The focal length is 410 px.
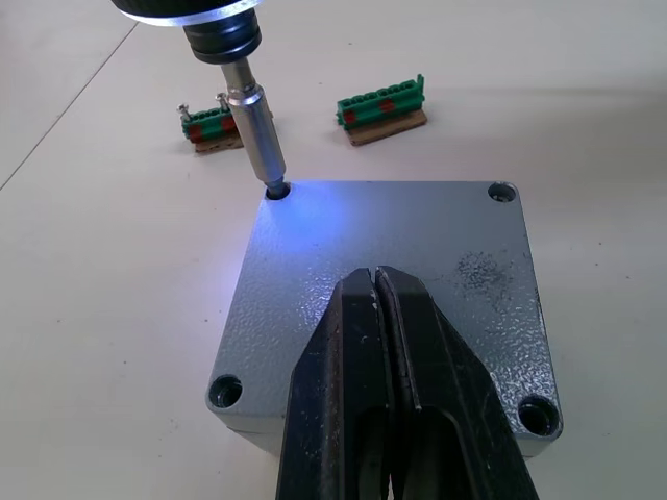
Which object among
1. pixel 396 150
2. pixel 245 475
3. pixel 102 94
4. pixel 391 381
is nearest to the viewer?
pixel 391 381

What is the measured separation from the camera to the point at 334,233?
115mm

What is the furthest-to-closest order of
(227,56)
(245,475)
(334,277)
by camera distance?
(245,475) > (334,277) > (227,56)

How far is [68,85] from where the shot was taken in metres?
0.28

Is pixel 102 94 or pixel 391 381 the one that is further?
pixel 102 94

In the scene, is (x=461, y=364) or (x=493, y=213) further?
(x=493, y=213)

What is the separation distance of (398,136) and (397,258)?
12.9 cm

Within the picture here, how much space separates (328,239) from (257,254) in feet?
0.07

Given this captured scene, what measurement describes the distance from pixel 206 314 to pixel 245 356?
78mm

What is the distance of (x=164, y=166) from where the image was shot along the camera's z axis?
224 millimetres

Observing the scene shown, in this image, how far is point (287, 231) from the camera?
0.384 feet

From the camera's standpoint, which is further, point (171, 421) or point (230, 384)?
point (171, 421)

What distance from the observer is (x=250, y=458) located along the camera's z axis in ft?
0.43

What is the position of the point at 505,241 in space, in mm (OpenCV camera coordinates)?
(46, -1, 109)

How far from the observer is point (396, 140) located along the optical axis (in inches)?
8.60

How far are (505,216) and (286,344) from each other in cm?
6.9

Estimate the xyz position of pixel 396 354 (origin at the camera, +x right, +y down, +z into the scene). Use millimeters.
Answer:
(11, 18, 69)

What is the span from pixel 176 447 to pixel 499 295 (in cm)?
11.5

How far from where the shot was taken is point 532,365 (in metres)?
0.09

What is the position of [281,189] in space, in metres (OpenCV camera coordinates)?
(-0.015, -0.017, 0.123)

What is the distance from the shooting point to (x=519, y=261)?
10.5 centimetres

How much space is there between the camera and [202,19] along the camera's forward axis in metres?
0.07

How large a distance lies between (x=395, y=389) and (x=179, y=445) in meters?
0.10
